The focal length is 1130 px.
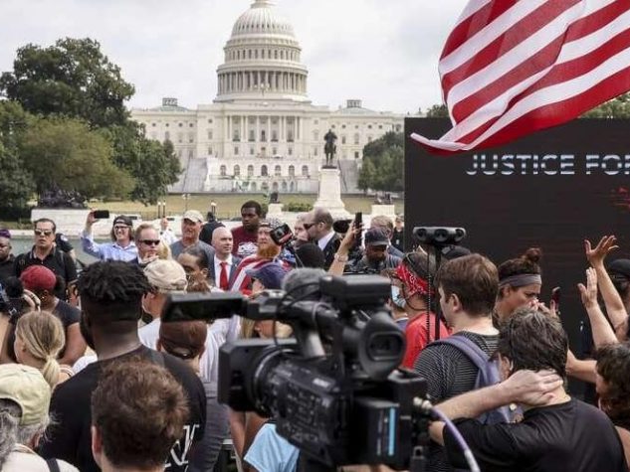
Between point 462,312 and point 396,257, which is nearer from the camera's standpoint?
point 462,312

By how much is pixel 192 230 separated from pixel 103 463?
6978 mm

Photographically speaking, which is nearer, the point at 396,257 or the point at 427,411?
the point at 427,411

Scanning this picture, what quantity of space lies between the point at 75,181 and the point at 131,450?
57.3 m

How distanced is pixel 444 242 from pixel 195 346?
42.9 inches

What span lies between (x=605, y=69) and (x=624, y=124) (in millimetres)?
3497

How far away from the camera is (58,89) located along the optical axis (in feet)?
210

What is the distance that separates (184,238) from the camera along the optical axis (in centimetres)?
993

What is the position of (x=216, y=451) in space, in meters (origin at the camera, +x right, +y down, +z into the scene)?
(-0.38, 0.84, 4.41)

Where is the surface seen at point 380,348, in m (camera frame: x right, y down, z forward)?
(0.12, 0.21, 2.15)

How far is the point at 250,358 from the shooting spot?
8.16ft

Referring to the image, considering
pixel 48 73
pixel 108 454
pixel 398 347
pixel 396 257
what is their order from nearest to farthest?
pixel 398 347 < pixel 108 454 < pixel 396 257 < pixel 48 73

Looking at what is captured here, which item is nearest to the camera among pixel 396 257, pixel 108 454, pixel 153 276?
pixel 108 454

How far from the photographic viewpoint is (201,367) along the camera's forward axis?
5.01 metres

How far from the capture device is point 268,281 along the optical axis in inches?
226

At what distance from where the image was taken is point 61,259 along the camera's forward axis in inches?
344

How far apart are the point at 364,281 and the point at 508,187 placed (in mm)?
7433

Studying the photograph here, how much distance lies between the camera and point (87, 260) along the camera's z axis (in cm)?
2200

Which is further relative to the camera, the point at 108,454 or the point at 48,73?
the point at 48,73

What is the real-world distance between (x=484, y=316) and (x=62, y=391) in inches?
59.8

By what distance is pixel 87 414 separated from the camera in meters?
3.65

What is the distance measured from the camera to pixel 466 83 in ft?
20.7

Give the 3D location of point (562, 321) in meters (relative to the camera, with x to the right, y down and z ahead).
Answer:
(2.06, 0.71, 9.45)
